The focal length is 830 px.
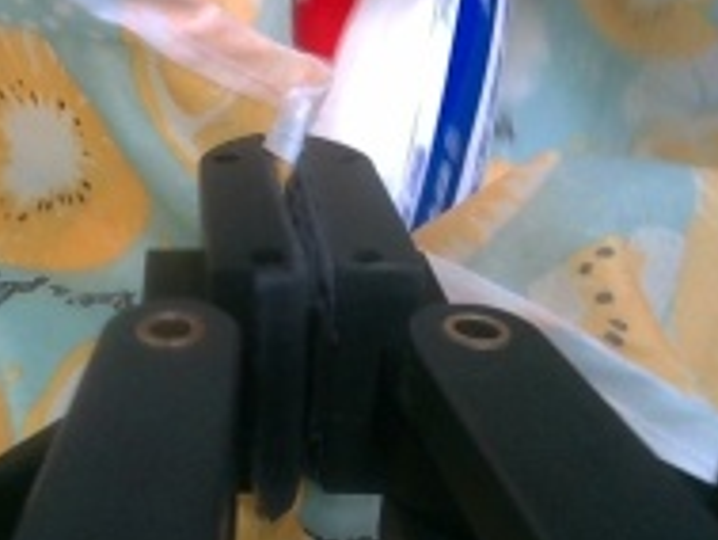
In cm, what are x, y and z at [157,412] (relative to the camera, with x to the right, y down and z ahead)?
(-1.7, 1.2, 6.6)

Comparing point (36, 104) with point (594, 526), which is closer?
point (594, 526)

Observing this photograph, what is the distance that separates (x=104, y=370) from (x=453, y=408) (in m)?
0.03

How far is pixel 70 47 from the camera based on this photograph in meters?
0.12

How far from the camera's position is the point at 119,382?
6.9 cm

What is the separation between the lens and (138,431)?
64mm

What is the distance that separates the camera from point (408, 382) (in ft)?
0.27

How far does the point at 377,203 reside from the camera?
0.330 ft

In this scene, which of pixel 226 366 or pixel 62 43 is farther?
pixel 62 43

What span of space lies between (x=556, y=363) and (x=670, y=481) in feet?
0.05

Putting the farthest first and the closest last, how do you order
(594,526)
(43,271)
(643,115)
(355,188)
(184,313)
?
(643,115) > (43,271) > (355,188) > (184,313) > (594,526)

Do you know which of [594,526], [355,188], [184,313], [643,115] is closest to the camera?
[594,526]

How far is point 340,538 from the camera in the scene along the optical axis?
10.0 centimetres

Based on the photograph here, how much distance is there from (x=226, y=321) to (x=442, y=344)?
0.068ft

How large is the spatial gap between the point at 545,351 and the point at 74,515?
45 mm

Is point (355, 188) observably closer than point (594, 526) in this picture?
No

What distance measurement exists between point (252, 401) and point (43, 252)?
0.06 meters

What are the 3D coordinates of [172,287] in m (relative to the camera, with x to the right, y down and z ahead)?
(-0.021, 0.002, 0.091)

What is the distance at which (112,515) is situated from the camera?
55mm

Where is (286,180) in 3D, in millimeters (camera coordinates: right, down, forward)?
(-10, -12, 108)

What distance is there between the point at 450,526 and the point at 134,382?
0.109 ft

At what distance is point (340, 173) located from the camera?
108 millimetres

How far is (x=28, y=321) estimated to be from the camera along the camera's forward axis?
131 millimetres
